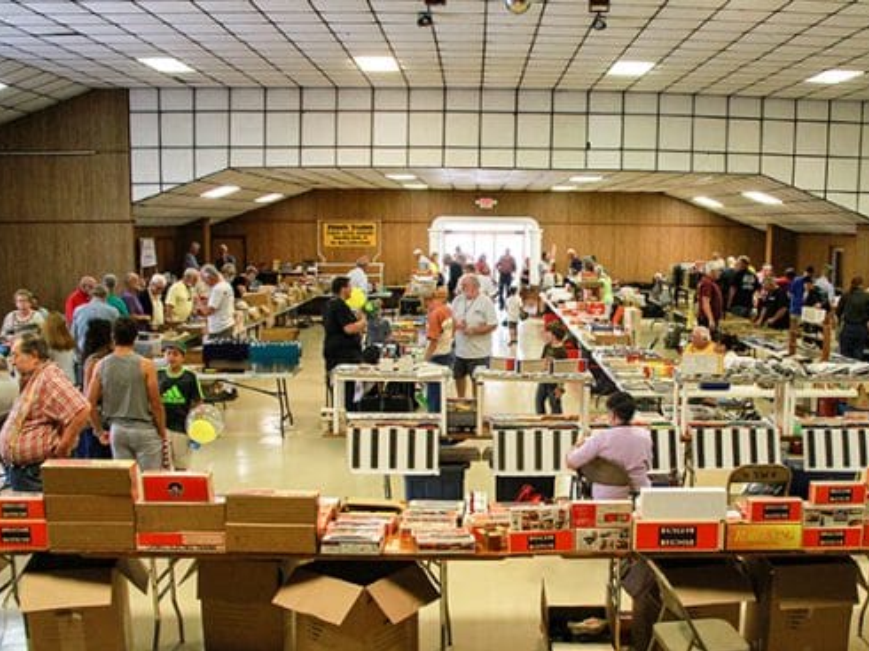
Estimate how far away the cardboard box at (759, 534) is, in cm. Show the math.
Opposite edges: (725, 536), (802, 536)
Actual size: about 39.1 cm
Size in the image = 802 - 725 = 77 px
Focal length: about 990 px
Depth = focal length * actual size / size in the image = 990 * 39.1 / 77 = 502.7 cm
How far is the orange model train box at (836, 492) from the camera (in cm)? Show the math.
Opposite edges: (808, 492), (865, 492)
Actual size: about 29.4 cm
Size in the image = 865 - 808 = 57 px
Depth = focal length * actual size / size in the image = 990 * 29.4 / 57 = 510.6 cm
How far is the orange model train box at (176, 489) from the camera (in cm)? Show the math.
Opposite edges: (140, 487), (212, 487)
Actual size: about 35.7 cm
Size in the image = 212 - 140 = 72 px
Depth = focal length * actual size / size in the image = 990 * 35.7 / 72 = 490.9 cm
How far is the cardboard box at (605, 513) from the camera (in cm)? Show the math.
Opposite edges: (569, 515), (632, 513)
Actual size: about 31.7 cm
Size in the image = sqrt((632 - 569)^2 + (515 - 513)^2) = 63 px
Depth = focal length * actual size / size in the image = 990 * 31.7 / 63 = 498.1 cm
